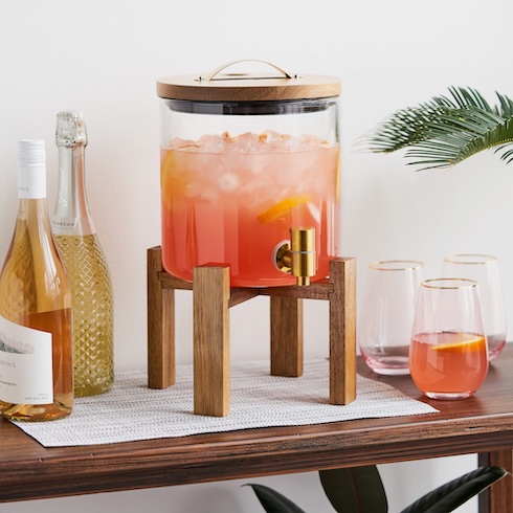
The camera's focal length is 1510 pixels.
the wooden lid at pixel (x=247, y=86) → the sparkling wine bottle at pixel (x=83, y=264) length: 28.7 cm
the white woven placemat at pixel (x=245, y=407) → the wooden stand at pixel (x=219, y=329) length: 11.2 cm
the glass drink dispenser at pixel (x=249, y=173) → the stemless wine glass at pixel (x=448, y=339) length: 28.8 cm
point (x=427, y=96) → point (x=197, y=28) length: 30.7 cm
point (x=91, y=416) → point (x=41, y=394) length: 6.6 cm
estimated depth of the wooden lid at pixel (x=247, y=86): 153.0 cm
